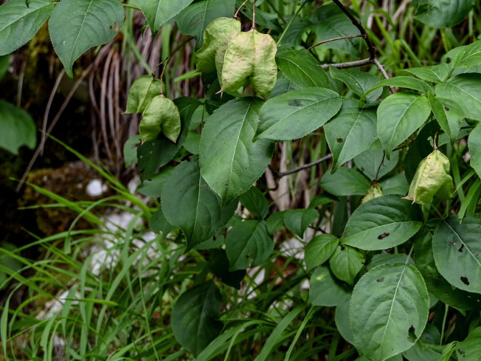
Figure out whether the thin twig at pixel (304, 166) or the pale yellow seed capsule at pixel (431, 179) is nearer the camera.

the pale yellow seed capsule

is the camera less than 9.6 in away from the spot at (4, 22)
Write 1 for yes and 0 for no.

0

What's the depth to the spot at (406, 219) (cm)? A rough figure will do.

~63 cm

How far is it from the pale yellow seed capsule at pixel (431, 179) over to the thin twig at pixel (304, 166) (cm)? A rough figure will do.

~18 cm

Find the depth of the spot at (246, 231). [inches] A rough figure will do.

~28 in

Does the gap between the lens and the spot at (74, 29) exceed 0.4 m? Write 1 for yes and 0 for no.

1

